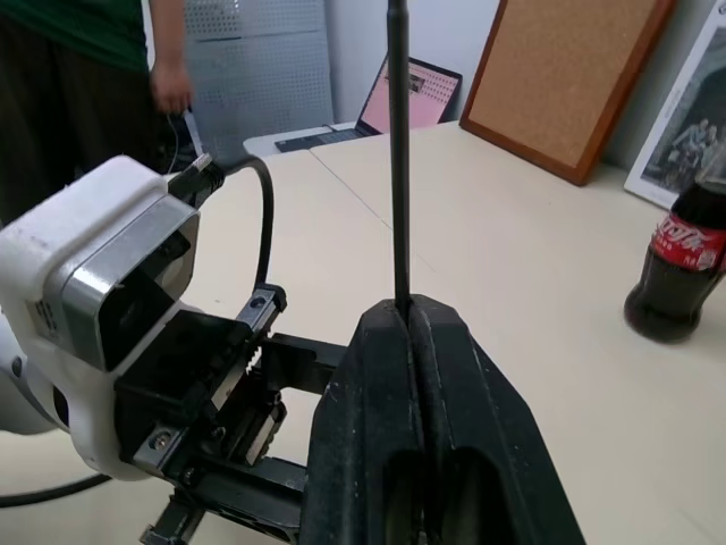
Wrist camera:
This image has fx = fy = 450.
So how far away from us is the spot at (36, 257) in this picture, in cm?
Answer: About 10.5 cm.
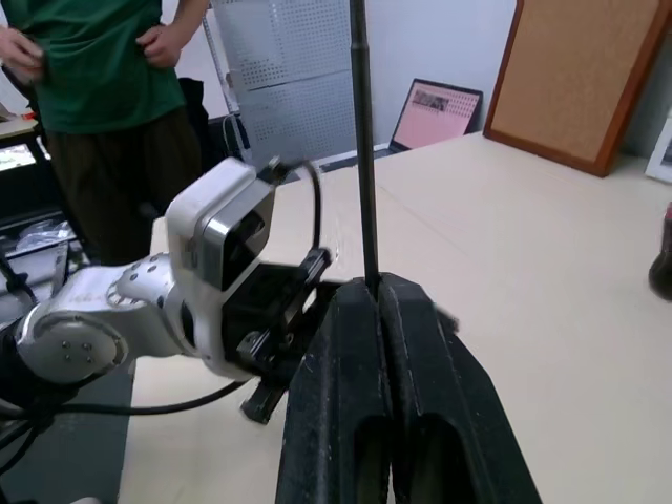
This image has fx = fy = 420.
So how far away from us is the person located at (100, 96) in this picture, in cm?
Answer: About 93.5 cm.
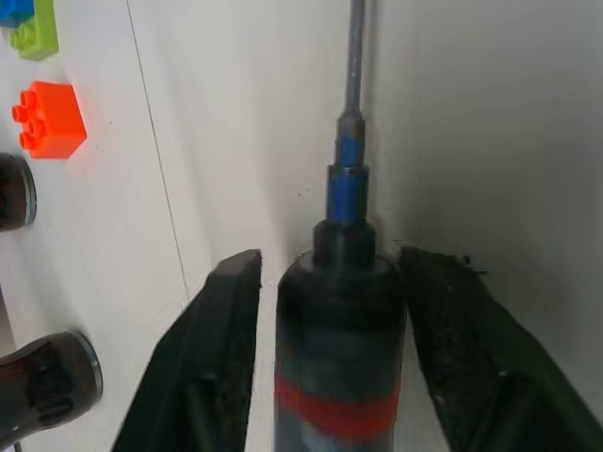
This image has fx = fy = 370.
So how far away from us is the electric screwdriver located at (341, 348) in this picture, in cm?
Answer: About 8.2 cm.
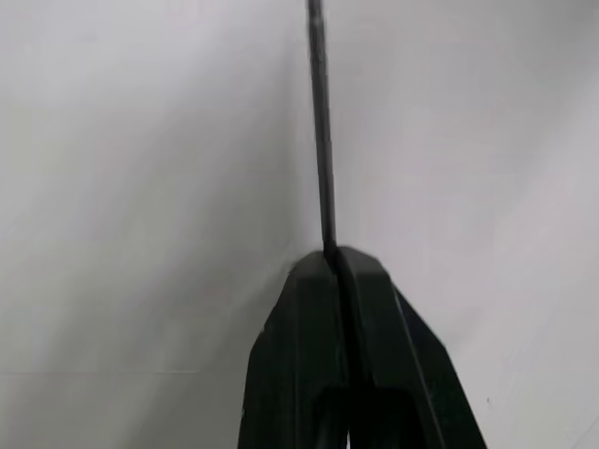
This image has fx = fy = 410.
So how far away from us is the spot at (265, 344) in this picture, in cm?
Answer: About 6.7 cm.
